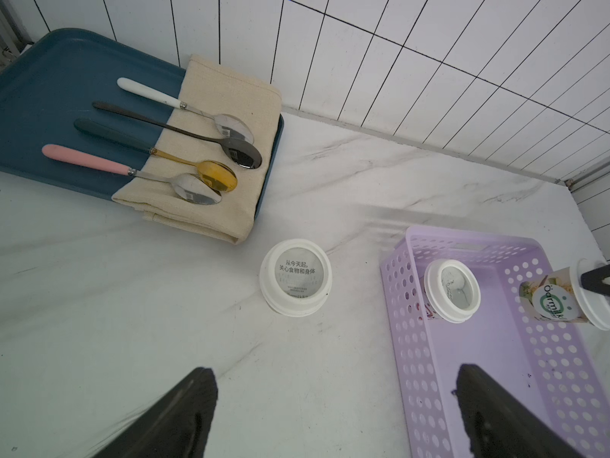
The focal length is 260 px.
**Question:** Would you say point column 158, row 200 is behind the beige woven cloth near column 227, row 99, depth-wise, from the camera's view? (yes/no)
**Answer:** no

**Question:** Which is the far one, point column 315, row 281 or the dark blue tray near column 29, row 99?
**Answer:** the dark blue tray near column 29, row 99

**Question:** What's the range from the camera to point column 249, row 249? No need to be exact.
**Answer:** around 0.32 metres

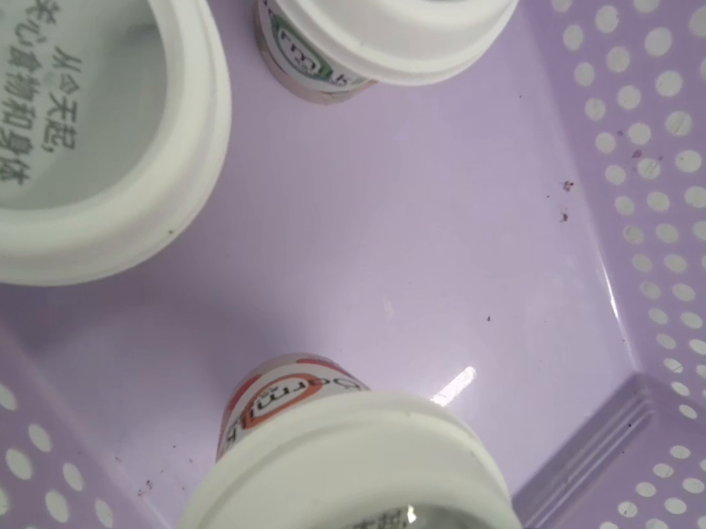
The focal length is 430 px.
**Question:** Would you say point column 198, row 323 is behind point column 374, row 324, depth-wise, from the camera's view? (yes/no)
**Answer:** no

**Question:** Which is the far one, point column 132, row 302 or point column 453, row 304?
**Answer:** point column 453, row 304

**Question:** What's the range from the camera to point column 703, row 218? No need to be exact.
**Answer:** around 0.18 metres

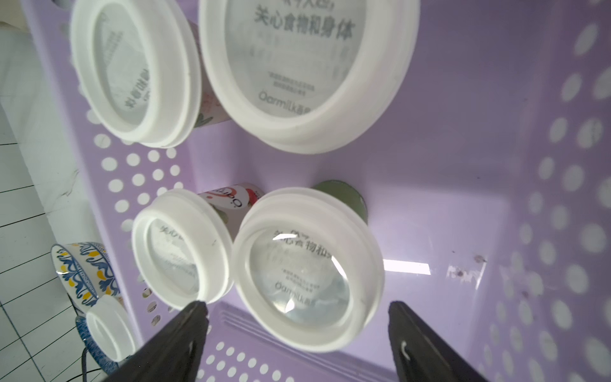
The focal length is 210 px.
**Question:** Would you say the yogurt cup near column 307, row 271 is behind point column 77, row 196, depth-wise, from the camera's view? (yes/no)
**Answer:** no

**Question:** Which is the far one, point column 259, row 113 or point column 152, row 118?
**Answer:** point column 152, row 118

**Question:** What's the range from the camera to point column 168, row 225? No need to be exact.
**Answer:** around 0.13 metres

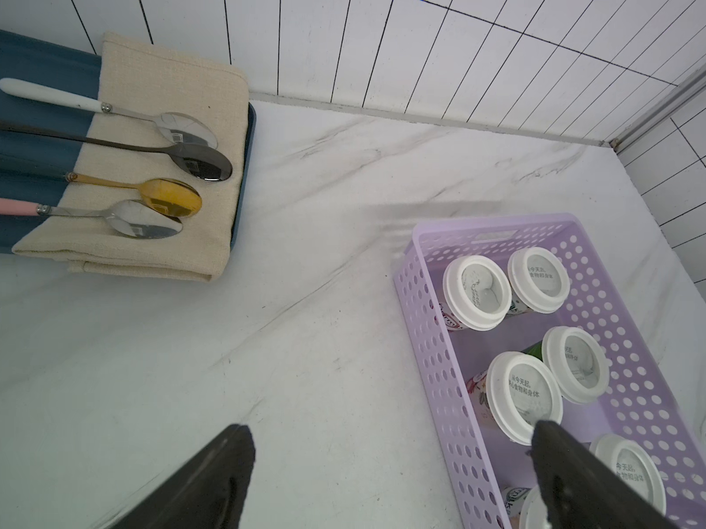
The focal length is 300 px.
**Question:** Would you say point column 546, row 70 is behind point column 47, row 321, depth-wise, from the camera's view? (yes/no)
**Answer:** yes

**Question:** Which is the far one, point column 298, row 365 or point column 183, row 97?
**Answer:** point column 183, row 97

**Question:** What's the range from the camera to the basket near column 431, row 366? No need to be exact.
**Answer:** around 0.28 metres

